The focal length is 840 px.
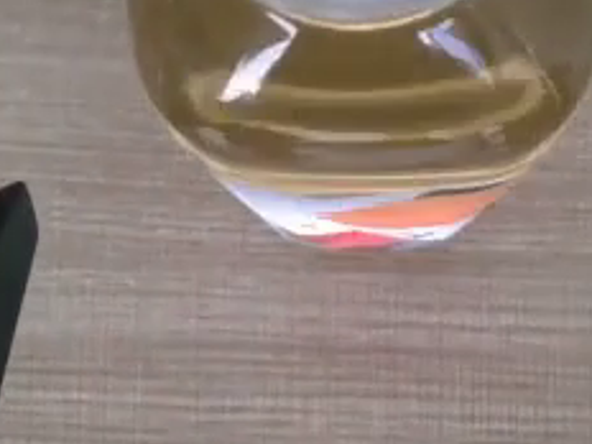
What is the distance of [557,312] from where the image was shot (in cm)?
23.9

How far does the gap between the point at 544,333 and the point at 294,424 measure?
7.7cm

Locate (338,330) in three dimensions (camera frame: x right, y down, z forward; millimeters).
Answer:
(12, 31, 241)

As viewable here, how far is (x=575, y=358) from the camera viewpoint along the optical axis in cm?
23.7

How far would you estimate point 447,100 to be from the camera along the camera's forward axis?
0.097m

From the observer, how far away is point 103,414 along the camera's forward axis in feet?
0.797

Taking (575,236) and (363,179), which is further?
(575,236)

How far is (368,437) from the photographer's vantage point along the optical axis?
0.780 feet

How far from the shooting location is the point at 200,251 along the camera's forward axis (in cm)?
24.7

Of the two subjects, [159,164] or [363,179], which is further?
[159,164]

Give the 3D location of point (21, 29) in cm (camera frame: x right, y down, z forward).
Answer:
(-8.6, -6.1, 26.0)

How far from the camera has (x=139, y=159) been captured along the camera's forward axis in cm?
25.1

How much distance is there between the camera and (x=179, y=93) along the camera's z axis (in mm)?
101

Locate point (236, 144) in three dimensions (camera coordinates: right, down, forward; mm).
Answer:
(-7, -10, 104)

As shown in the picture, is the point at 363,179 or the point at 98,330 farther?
the point at 98,330

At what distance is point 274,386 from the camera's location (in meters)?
0.241

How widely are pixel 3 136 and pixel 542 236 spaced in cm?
16.5

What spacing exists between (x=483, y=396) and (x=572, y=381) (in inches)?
1.01

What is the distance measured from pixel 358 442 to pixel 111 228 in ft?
0.318

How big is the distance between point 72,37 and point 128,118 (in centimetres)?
3.2

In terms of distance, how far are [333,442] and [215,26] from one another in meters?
0.171
